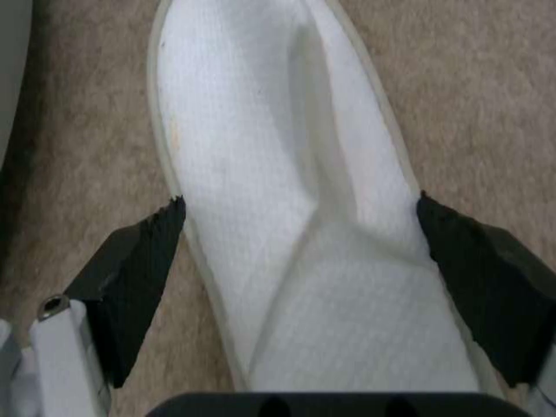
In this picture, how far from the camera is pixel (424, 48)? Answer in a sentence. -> The estimated depth of pixel (424, 48) from the camera is 14.7 cm.
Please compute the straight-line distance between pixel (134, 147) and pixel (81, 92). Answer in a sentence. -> The direct distance between pixel (134, 147) and pixel (81, 92) works out to 6.8 cm.
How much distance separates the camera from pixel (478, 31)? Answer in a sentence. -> The distance from the camera to pixel (478, 31) is 14.3 cm.
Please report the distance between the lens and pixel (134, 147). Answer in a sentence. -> In camera coordinates, pixel (134, 147) has a depth of 17.4 cm.
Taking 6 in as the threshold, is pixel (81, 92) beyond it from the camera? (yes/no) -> Yes.
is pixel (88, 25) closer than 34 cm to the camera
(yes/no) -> Yes.
